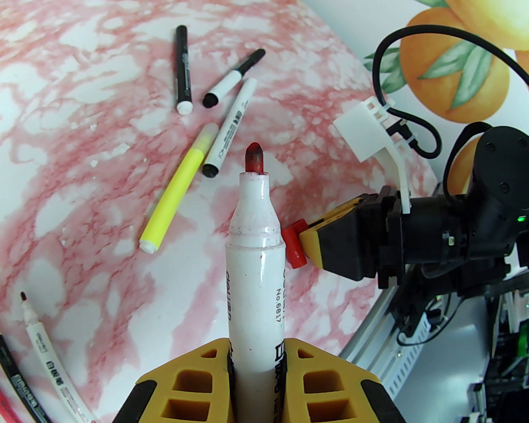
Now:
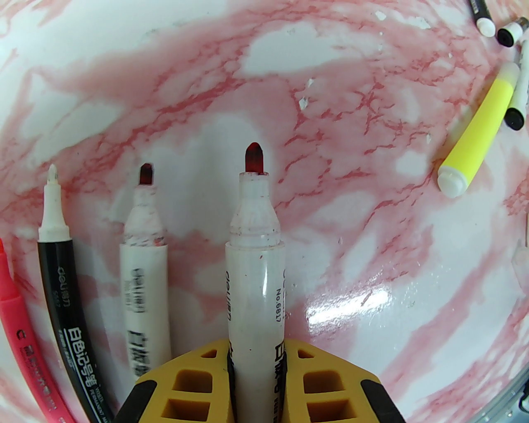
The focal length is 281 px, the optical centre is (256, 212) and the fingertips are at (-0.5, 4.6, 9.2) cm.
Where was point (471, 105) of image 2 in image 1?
[164, 186]
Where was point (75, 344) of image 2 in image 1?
[20, 383]
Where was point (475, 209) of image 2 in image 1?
[183, 249]
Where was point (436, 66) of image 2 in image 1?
[132, 176]
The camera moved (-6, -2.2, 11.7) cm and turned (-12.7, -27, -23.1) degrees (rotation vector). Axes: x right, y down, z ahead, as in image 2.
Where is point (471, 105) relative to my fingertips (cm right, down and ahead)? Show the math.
In image 1: (164, 186)
Lens distortion: too large to triangulate
Depth: about 10.3 cm
Right of the camera: about 11.3 cm
Down from the camera: about -5.6 cm
From the fingertips = (right, down, depth) - fingertips = (11.3, -5.6, 10.3) - (-0.5, 4.6, 9.2) = (11.8, -10.2, 1.1) cm
Between the fingers? no
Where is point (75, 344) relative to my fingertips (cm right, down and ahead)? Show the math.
In image 1: (20, 383)
Lens distortion: too large to triangulate
Depth: about 7.5 cm
Right of the camera: about -6.6 cm
Down from the camera: about 4.8 cm
From the fingertips = (right, down, depth) - fingertips = (-6.6, 4.8, 7.5) - (-0.5, 4.6, 9.2) = (-6.1, 0.2, -1.7) cm
Between the fingers? no
